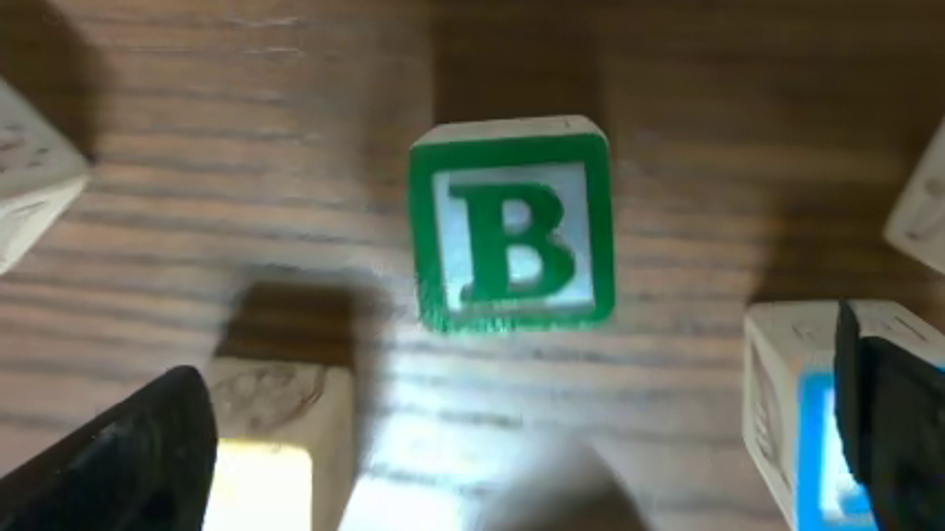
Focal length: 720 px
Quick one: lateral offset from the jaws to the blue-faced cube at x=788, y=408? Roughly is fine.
4 cm right
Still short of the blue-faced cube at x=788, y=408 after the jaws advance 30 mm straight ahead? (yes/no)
No
